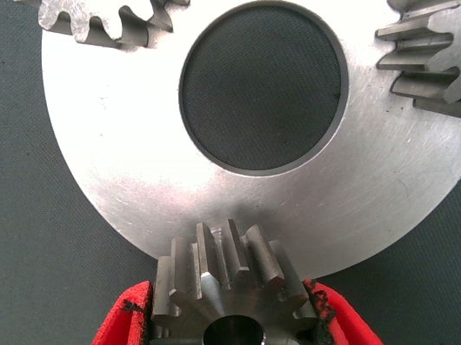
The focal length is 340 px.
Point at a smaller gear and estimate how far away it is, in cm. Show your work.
Location: (230, 324)
Edges: (154, 303), (313, 311)
Span in pixels = sqrt((313 - 154)^2 + (311 - 303)^2) = 159 px
Real span ≈ 3.9 cm
Depth = focal length * real span / span in pixels = 340 * 3.9 / 159 = 8.3 cm
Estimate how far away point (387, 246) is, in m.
0.122
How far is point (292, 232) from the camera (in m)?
0.122
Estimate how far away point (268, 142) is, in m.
0.116
